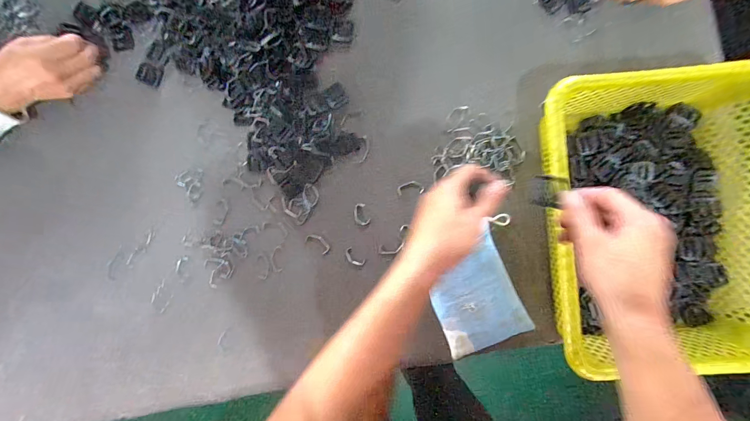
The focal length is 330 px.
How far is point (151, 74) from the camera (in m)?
0.50
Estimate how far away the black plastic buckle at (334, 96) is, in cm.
47.5
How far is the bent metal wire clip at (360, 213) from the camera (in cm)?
47.4
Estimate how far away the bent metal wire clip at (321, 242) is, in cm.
47.4
